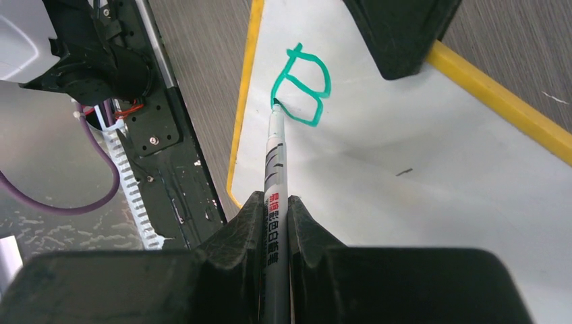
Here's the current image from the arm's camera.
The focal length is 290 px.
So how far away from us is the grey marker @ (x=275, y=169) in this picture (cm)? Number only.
13.2
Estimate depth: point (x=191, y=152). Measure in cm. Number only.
37.6
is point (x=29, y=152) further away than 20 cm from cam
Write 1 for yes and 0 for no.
1
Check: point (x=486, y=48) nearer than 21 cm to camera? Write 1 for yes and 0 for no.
0
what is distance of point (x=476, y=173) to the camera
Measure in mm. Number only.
117
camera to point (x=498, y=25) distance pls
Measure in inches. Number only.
11.2
